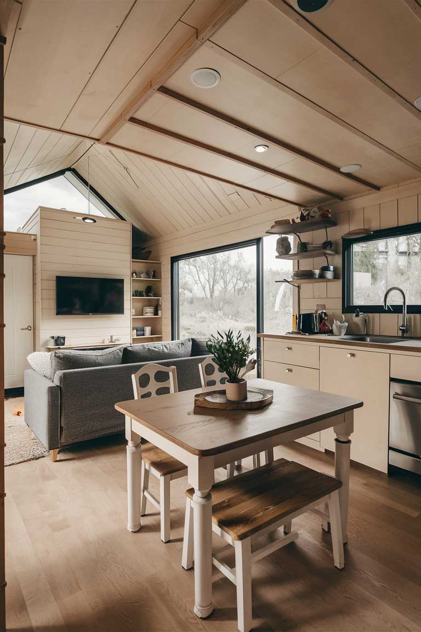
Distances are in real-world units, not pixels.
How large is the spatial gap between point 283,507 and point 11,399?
15.9ft

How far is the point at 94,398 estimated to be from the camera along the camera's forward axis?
3.10m

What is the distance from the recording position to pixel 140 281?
22.3 ft

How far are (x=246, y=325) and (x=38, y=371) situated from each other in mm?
2630

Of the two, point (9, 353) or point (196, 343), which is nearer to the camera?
point (196, 343)

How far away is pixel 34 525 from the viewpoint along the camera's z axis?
2.10 meters

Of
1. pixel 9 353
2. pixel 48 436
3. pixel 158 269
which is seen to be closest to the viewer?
pixel 48 436

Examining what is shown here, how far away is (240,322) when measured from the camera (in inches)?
198

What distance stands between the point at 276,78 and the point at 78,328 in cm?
498

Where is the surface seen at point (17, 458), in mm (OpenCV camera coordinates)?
(-1583, 1170, 2996)

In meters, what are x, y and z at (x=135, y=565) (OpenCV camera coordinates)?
(-0.36, 1.21, 1.77)

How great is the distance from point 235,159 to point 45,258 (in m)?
3.88

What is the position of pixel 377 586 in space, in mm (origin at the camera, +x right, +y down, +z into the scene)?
(742, 1202, 1626)

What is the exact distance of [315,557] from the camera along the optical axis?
1.82 metres

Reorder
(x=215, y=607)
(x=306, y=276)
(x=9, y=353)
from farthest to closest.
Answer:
1. (x=9, y=353)
2. (x=306, y=276)
3. (x=215, y=607)

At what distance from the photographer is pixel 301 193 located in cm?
360

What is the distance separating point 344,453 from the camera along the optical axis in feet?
6.10

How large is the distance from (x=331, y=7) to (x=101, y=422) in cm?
308

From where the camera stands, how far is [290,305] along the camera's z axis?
428 centimetres

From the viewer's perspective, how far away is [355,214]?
354 centimetres

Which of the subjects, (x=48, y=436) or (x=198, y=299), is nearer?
(x=48, y=436)

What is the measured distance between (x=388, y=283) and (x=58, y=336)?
464cm

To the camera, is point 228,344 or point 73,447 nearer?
point 228,344
